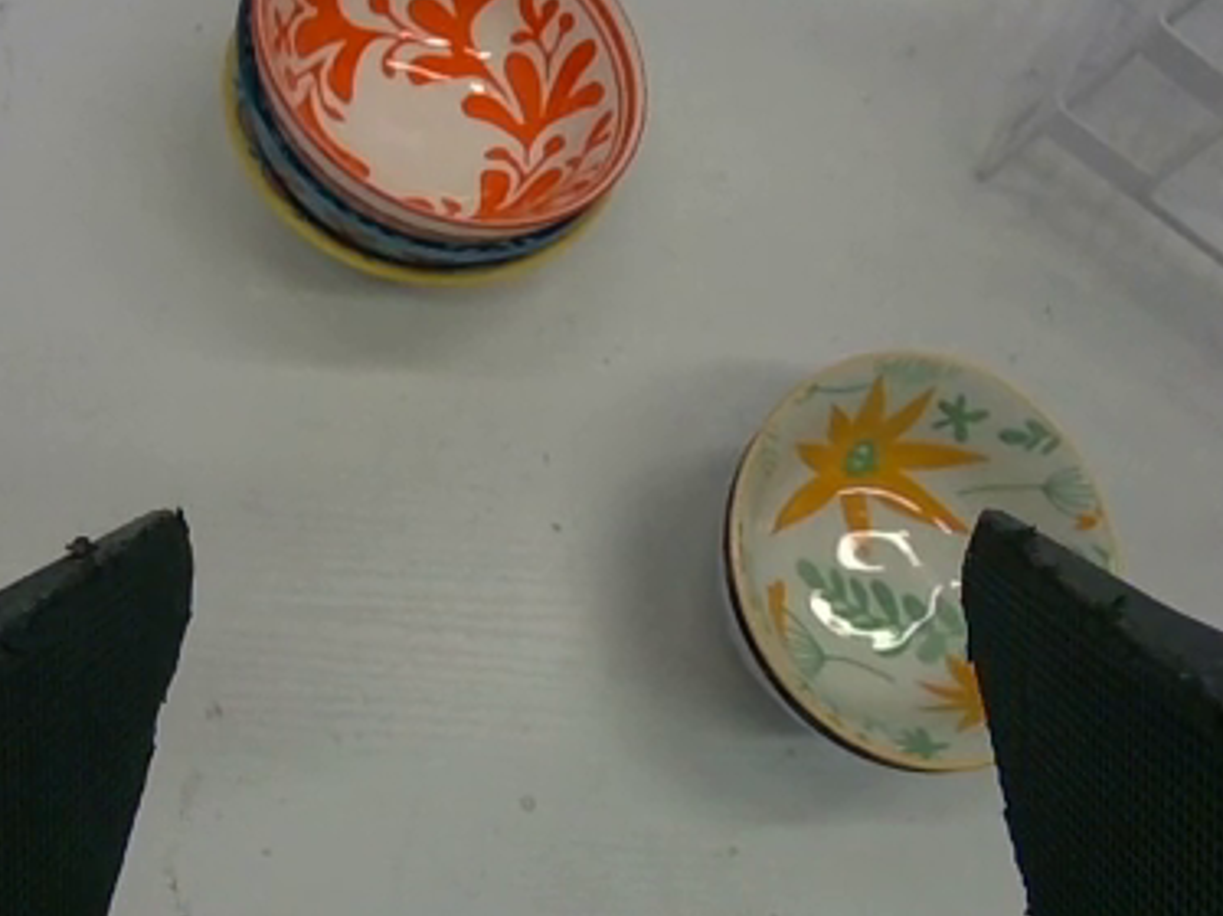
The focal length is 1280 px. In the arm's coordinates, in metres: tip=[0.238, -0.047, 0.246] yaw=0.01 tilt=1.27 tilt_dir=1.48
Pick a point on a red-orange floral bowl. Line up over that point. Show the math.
Red-orange floral bowl: at (449, 53)
Where the gripper would land: (335, 807)
Error right in the picture ≈ 0.010 m
Error up in the picture ≈ 0.225 m
Picture right, in the arm's axes = (cos(yaw), sin(yaw)) = (cos(0.01), sin(0.01)) = (1.000, 0.010)
Picture up, in the arm's axes = (-sin(yaw), cos(yaw)) = (-0.010, 1.000)
Move = error right * picture right + error up * picture up = 0.010 * (1.000, 0.010) + 0.225 * (-0.010, 1.000) = (0.008, 0.225) m
Goal = tip + move = (0.238, -0.047) + (0.008, 0.225) = (0.246, 0.178) m
Length of the move = sqrt(0.008^2 + 0.225^2) = 0.225 m
Lined up before moving (within 0.02 m)? 0.225 >= 0.02, so no
